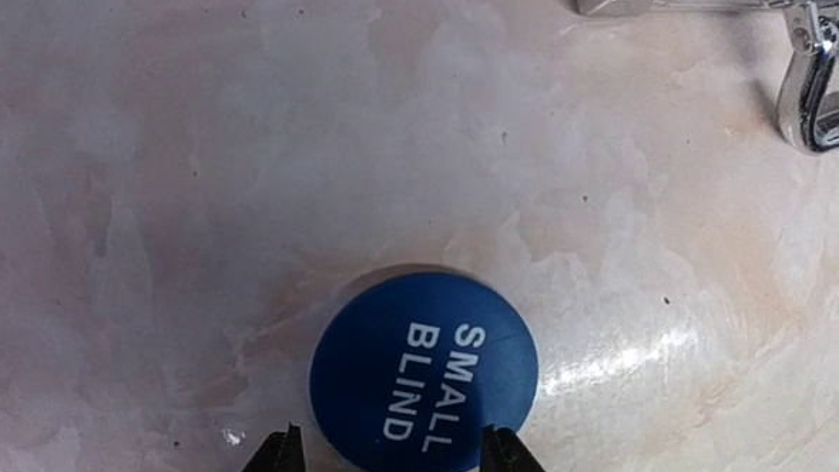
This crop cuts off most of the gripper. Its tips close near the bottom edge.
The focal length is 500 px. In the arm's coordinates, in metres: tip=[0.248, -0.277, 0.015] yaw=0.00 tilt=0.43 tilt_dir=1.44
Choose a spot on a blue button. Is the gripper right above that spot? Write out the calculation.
Blue button: at (426, 360)
Spot straight below the gripper: (389, 442)
Gap right in the picture: about 0.008 m
Gap up in the picture: about 0.019 m
Picture right, in the arm's axes = (cos(yaw), sin(yaw)) = (cos(0.00), sin(0.00)) = (1.000, 0.000)
Picture up, in the arm's axes = (-sin(yaw), cos(yaw)) = (0.000, 1.000)
Move = gap right * picture right + gap up * picture up = 0.008 * (1.000, 0.000) + 0.019 * (0.000, 1.000) = (0.008, 0.019) m
New position = tip + move = (0.248, -0.277) + (0.008, 0.019) = (0.256, -0.258) m
Distance to move = sqrt(0.008^2 + 0.019^2) = 0.021 m
Lined up (within 0.02 m)? 0.021 >= 0.02, so no
